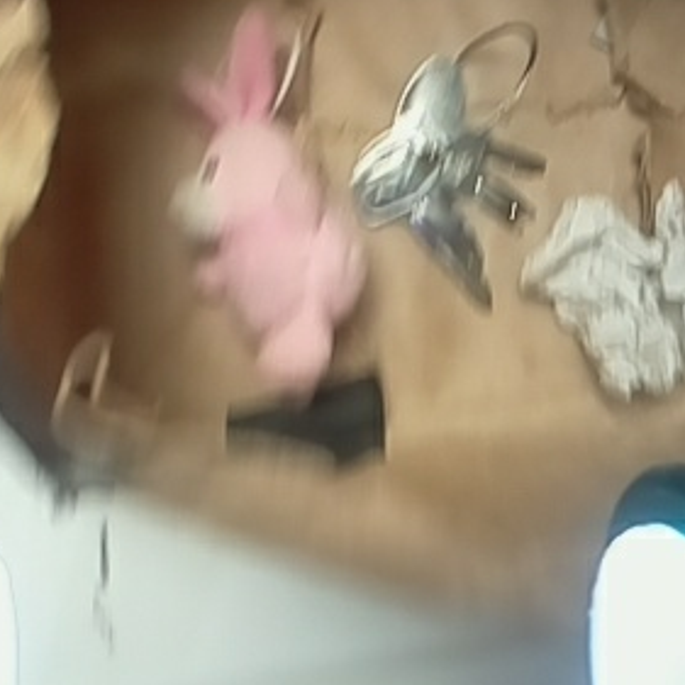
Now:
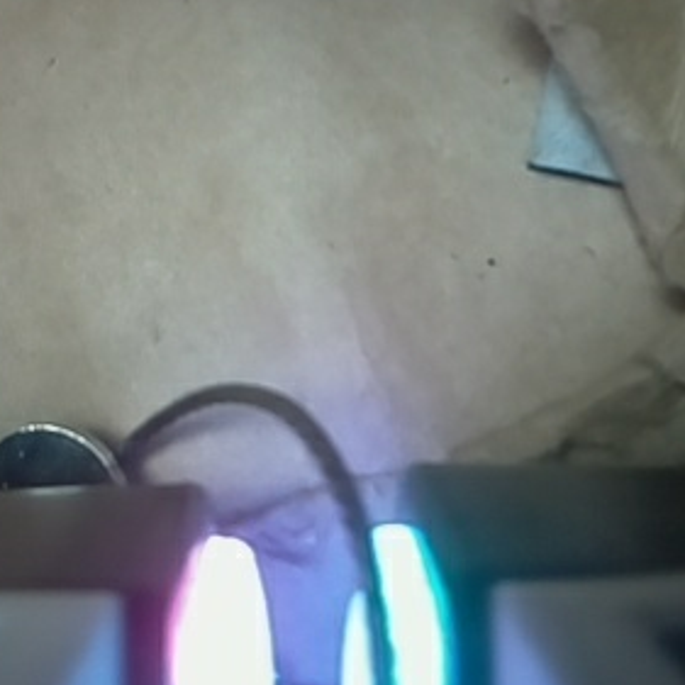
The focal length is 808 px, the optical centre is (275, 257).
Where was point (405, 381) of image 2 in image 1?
[542, 83]
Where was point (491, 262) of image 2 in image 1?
[572, 60]
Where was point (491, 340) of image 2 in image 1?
[566, 79]
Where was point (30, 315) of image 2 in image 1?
[443, 39]
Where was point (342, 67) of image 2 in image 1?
out of view
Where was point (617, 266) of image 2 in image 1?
[603, 71]
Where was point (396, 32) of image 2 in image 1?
out of view
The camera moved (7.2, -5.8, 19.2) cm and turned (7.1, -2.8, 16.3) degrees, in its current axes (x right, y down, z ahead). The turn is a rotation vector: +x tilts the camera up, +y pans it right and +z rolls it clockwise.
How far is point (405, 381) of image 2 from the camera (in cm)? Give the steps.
In image 1: (542, 83)
Lens distortion: small
Without the rotation = (542, 83) rotated by (-7.1, 2.8, -16.3) degrees = (533, 110)
Parallax in y = 110 - 381 = -271 px
Pixels from centre = 110 - 257 = -147 px
Depth = (focal length · move down - pixels from centre · move ahead) / parallax = (808 · (-5.8) - (-147) · 19.2) / (-271) = (-4686.4 - (-2822.4)) / (-271) = -1864 / (-271) = 6.9 cm
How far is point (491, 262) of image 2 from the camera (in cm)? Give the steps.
In image 1: (572, 60)
Lens distortion: small
Without the rotation = (572, 60) rotated by (-7.1, 2.8, -16.3) degrees = (555, 80)
Parallax in y = 80 - 262 = -182 px
Pixels from centre = 80 - 257 = -177 px
Depth = (focal length · move down - pixels from centre · move ahead) / parallax = (808 · (-5.8) - (-177) · 19.2) / (-182) = (-4686.4 - (-3398.4)) / (-182) = -1288 / (-182) = 7.1 cm
